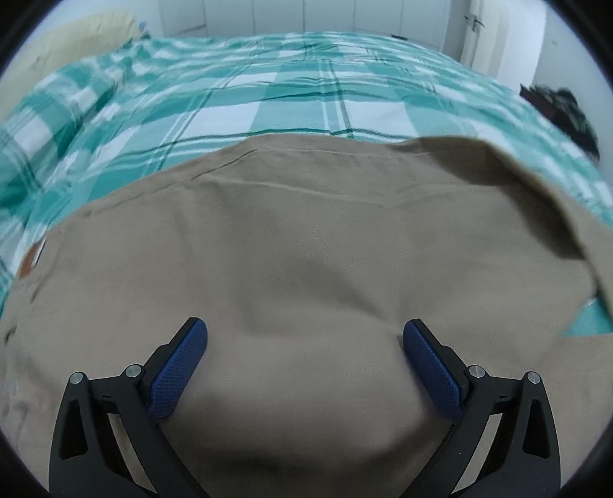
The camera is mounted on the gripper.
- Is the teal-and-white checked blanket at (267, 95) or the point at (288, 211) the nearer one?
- the point at (288, 211)
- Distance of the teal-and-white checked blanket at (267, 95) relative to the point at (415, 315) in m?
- 0.294 m
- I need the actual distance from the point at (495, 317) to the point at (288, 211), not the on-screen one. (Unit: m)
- 0.141 m
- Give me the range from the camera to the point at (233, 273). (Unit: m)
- 0.127 m
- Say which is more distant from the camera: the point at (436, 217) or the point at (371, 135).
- the point at (371, 135)
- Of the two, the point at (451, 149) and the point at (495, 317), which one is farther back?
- the point at (451, 149)
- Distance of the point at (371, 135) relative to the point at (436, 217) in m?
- 0.106 m
